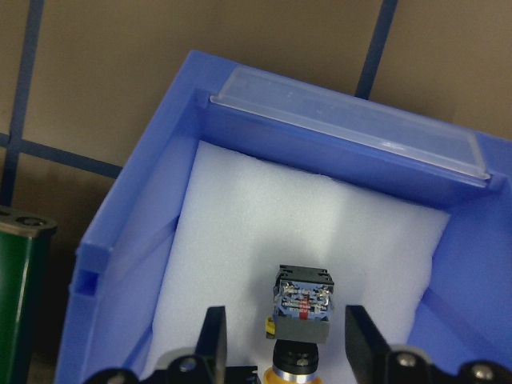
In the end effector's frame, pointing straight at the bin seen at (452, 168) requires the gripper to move up.
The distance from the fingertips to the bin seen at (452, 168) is 12.7 centimetres.
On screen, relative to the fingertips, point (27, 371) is lower.
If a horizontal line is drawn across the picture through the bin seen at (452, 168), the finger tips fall below it.
